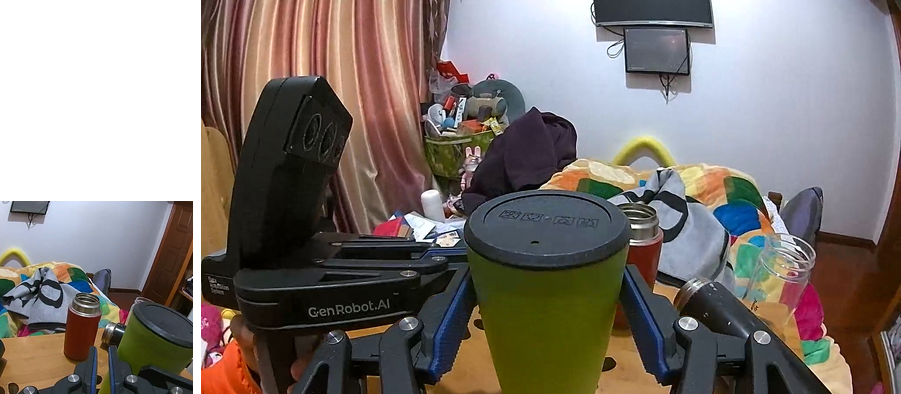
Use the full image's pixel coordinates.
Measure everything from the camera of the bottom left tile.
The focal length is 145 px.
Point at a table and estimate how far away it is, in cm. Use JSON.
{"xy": [33, 373], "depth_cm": 22.1}
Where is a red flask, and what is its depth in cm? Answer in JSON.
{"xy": [81, 326], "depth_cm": 23.9}
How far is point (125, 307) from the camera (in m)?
2.11
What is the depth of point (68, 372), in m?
0.25
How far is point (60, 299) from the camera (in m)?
0.53
